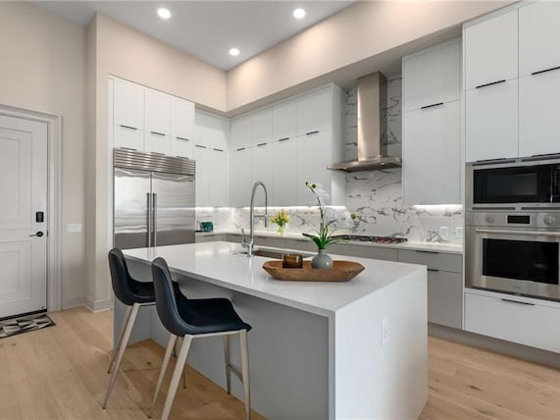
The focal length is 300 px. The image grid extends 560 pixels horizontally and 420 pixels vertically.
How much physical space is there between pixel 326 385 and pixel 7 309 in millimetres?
3765

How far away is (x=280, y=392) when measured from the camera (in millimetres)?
1686

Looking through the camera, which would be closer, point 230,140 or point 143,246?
point 143,246

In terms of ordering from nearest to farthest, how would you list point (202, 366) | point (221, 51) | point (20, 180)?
point (202, 366) → point (20, 180) → point (221, 51)

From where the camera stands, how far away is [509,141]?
101 inches

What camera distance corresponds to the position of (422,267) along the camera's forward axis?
1791mm

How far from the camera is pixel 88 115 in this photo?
12.3ft

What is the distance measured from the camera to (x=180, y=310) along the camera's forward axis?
5.38ft

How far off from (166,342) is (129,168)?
232 cm

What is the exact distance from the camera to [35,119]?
3490 mm

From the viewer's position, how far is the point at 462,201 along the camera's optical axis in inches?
112

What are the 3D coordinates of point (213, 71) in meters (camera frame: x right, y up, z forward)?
(-1.09, 2.25, 4.89)

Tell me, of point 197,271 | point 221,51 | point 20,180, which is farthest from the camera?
point 221,51

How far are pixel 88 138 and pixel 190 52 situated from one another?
1944mm

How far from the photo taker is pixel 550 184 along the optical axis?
2368 mm

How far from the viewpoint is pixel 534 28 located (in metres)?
2.43

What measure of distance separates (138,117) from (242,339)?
3.51 meters

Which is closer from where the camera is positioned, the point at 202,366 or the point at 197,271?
the point at 197,271

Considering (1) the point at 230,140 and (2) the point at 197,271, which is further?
(1) the point at 230,140

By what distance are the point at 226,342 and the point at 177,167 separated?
3116mm

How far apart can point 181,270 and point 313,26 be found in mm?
3516

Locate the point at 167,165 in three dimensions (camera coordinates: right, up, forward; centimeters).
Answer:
(-161, 64, 429)

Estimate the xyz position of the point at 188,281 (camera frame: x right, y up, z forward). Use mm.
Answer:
(-681, -530, 2241)
